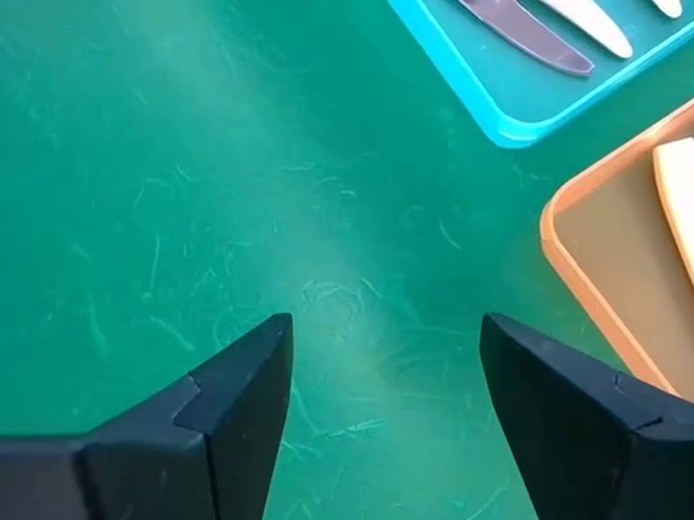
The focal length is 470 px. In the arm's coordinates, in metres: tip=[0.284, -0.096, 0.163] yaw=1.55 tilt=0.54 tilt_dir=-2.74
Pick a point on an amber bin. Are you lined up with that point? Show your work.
Amber bin: at (617, 275)
Going straight down, the gripper lands at: (444, 330)
Error right in the image ≈ 0.092 m
Error up in the image ≈ 0.030 m
Image right, in the arm's axes = (cos(yaw), sin(yaw)) = (cos(1.55), sin(1.55)) = (0.021, 1.000)
Image up, in the arm's axes = (-sin(yaw), cos(yaw)) = (-1.000, 0.021)
Move = error right × image right + error up × image up = 0.092 × (0.021, 1.000) + 0.030 × (-1.000, 0.021) = (-0.028, 0.093) m
Target = tip + move = (0.284, -0.096) + (-0.028, 0.093) = (0.256, -0.003) m
Length of the move = √((-0.028)² + 0.093²) = 0.097 m
Lined up (within 0.02 m)? 0.097 ≥ 0.02, so no
